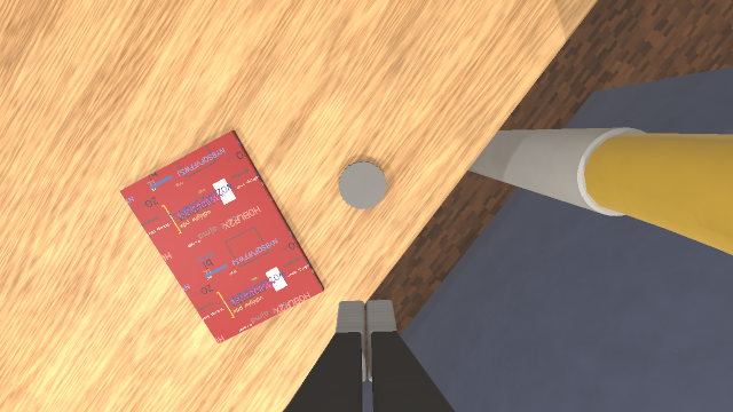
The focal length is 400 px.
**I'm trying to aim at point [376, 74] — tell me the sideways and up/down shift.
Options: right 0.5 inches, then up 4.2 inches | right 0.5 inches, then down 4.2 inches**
right 0.5 inches, then up 4.2 inches

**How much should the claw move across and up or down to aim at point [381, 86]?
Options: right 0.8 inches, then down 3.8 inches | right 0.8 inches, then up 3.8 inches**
right 0.8 inches, then up 3.8 inches

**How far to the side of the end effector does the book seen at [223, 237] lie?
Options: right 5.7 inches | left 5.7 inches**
left 5.7 inches

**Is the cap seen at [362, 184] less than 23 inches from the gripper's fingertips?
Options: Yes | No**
Yes

